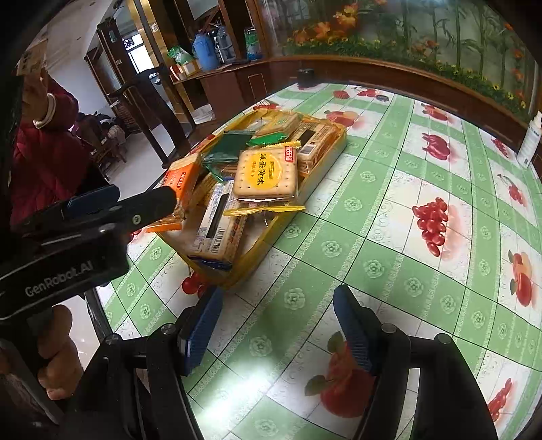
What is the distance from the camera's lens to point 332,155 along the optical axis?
0.855 ft

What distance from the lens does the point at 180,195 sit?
0.705 ft

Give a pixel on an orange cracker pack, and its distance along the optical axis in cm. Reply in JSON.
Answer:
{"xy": [181, 179], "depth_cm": 22.8}

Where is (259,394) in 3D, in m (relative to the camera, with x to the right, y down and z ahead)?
(-0.015, 0.147, 0.147)

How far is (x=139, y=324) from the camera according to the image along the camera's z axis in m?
0.20

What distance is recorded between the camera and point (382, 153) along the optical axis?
279 mm

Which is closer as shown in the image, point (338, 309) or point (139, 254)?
point (338, 309)

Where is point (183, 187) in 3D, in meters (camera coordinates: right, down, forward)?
(-0.107, -0.053, 0.221)

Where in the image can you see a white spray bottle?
[530, 140]

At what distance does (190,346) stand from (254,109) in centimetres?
50.0

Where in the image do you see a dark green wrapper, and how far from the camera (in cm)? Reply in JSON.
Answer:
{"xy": [229, 142], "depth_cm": 27.0}

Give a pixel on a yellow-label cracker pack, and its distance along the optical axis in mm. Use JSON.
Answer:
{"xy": [266, 174], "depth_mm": 207}

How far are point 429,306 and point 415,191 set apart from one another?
0.15m

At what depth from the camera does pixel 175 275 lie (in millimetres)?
234

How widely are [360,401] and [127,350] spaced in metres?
0.18

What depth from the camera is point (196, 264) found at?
213 mm

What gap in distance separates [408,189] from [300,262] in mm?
175

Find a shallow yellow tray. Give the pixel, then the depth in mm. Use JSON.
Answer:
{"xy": [271, 234], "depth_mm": 212}

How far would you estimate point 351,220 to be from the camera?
0.23m

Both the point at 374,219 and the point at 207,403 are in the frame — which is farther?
the point at 374,219

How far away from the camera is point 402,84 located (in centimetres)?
74.4

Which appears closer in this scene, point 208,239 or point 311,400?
point 311,400

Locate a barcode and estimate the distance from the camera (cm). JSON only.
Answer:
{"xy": [216, 241], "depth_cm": 21.1}
